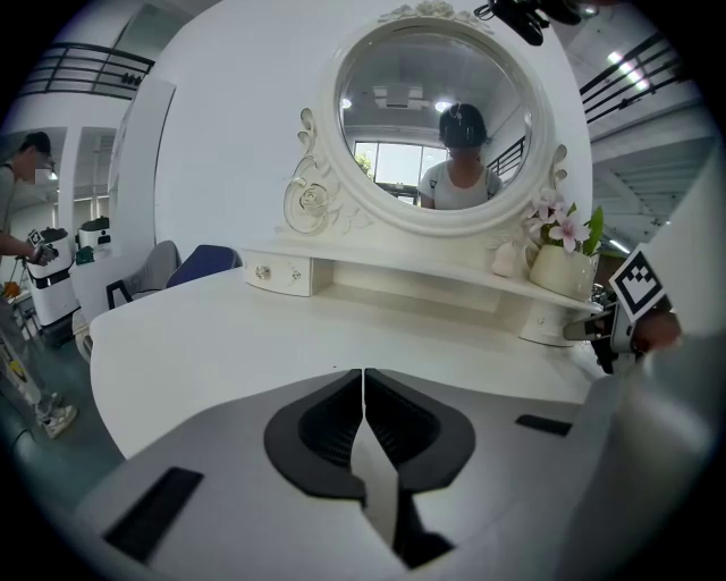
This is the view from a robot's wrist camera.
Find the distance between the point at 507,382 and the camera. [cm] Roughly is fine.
The point at 507,382 sits about 15cm away.
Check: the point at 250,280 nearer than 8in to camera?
no
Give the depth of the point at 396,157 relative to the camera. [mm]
I'd estimate 353mm.
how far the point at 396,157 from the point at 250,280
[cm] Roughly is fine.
roughly 44cm
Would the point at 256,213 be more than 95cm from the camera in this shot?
no
